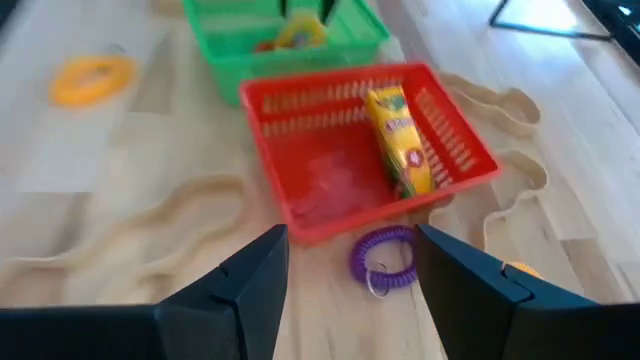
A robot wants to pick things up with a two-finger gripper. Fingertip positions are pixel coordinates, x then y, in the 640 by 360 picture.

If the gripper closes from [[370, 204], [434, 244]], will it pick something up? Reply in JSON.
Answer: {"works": false, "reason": "off_balance"}

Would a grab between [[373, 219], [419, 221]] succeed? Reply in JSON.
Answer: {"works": false, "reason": "too_narrow"}

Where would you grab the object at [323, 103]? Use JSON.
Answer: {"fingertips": [[385, 193], [446, 235]]}

